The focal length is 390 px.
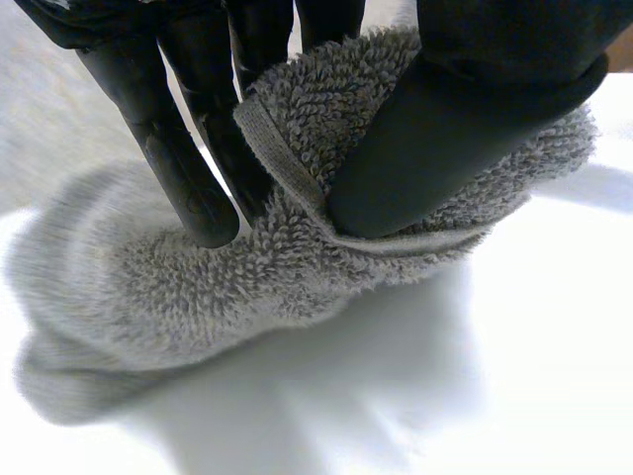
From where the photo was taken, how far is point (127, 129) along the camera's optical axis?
666 millimetres

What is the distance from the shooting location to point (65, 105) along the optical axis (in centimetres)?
61.0

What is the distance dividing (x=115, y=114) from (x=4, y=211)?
0.232 meters

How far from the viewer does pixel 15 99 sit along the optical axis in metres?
0.577

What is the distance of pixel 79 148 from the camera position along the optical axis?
0.639 metres

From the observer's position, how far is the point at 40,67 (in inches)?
22.81

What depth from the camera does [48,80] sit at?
1.933 ft

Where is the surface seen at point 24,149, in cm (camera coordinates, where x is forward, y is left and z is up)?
(60.2, 45.9, 14.2)

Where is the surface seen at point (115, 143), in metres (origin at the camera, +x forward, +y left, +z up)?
(0.663, 0.348, 0.167)

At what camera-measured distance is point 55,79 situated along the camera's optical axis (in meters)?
0.593

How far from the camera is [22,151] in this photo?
1.975ft

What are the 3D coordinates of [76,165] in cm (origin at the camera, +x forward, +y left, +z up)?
(64.5, 40.3, 12.6)

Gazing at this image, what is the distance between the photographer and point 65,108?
611 mm
